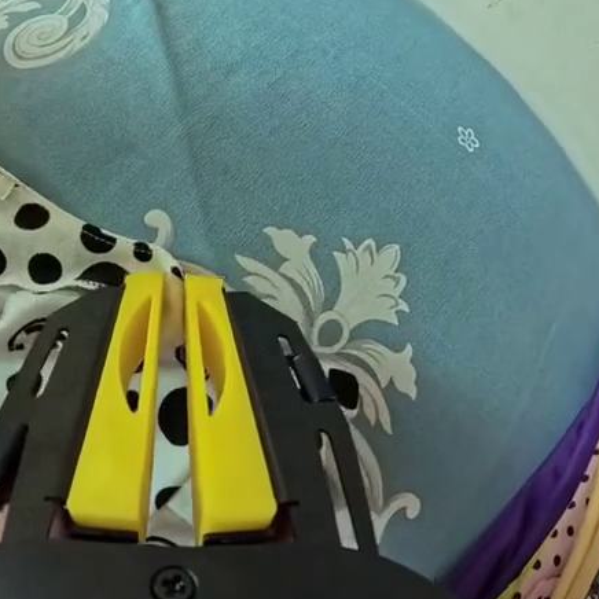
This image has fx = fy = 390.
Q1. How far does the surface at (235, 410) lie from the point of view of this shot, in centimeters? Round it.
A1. Roughly 8 cm

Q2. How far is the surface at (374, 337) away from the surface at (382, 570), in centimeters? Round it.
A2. Roughly 16 cm

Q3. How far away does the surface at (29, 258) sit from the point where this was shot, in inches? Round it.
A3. Roughly 6 in

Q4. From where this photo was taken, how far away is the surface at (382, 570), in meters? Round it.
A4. Roughly 0.05 m

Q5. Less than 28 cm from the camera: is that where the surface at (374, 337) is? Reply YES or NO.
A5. YES

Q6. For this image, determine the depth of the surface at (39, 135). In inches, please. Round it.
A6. Roughly 7 in

